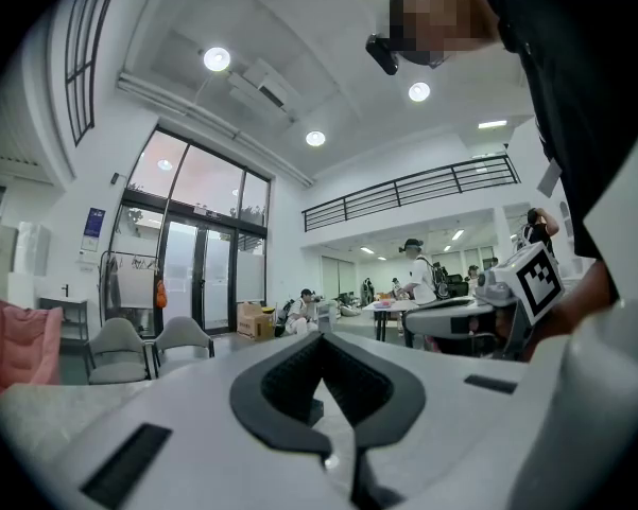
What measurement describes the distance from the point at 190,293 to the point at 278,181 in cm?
397.6

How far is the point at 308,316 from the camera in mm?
3093

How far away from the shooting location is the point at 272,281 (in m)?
4.227

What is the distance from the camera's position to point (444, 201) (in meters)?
3.062

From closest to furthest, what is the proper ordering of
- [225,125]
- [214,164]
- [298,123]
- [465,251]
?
[225,125], [214,164], [298,123], [465,251]

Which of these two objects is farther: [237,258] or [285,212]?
[285,212]

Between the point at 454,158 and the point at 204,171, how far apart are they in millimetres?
6289

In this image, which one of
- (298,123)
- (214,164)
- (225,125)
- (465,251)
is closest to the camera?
(225,125)

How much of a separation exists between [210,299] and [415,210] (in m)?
5.126

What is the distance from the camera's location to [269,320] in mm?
3291

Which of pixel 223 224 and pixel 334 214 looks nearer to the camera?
pixel 223 224

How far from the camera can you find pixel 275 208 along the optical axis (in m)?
4.617

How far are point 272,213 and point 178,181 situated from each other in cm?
254.6

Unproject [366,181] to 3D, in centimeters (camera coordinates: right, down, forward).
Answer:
(141.5, -218.8, 443.4)

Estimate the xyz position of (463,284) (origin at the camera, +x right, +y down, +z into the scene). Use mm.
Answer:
(2228, 460, 1958)

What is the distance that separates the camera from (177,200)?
261.4 cm

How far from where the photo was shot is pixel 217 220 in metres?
3.329

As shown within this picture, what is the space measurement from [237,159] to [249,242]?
2.348 metres

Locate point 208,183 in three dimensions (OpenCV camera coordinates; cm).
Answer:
(-263.4, -169.8, 322.9)

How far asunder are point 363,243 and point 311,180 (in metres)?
2.943

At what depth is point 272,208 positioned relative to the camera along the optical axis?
4.585 m

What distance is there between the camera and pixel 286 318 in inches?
120.16

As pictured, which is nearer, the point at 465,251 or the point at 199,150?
the point at 199,150
